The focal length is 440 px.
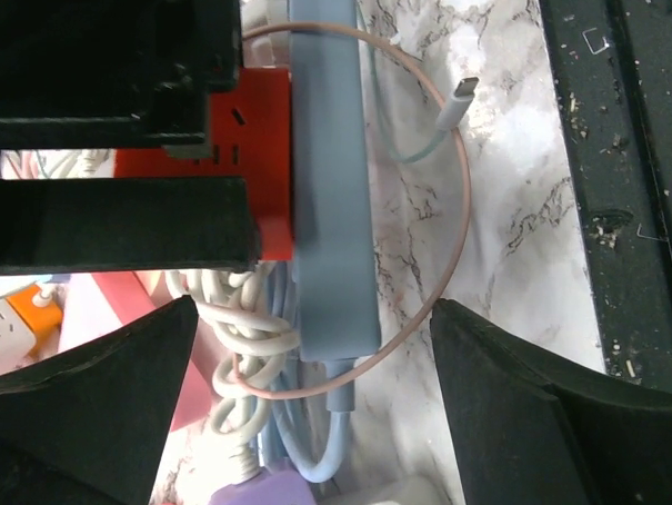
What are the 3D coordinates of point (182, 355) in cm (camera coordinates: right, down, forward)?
(-4.9, 3.3, 13.7)

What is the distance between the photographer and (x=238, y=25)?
94mm

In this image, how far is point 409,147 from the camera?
23.6 cm

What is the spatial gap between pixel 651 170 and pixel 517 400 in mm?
150

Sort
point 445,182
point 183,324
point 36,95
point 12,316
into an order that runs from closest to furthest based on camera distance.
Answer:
point 36,95, point 183,324, point 445,182, point 12,316

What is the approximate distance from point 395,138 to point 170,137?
17.4cm

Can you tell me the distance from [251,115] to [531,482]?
12.9cm

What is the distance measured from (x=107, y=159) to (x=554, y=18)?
299 millimetres

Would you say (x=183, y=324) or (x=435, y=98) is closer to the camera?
(x=183, y=324)

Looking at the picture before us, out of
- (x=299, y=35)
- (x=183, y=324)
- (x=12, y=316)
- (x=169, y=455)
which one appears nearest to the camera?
(x=183, y=324)

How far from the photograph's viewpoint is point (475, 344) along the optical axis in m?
0.104

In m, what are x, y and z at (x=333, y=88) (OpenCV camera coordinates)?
(-0.001, -0.060, 0.159)

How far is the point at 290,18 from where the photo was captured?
0.552ft

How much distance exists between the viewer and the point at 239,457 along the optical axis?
0.188 meters

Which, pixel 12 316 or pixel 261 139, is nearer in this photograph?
pixel 261 139

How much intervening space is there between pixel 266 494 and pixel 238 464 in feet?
0.059

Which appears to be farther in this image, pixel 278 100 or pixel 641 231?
pixel 641 231

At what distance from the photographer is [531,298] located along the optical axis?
19.7cm

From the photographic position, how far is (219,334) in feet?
0.693

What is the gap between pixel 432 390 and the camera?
0.220 meters

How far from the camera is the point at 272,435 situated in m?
0.200

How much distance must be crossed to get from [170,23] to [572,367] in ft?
0.348

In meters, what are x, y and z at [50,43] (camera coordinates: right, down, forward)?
(-0.051, -0.037, 0.078)
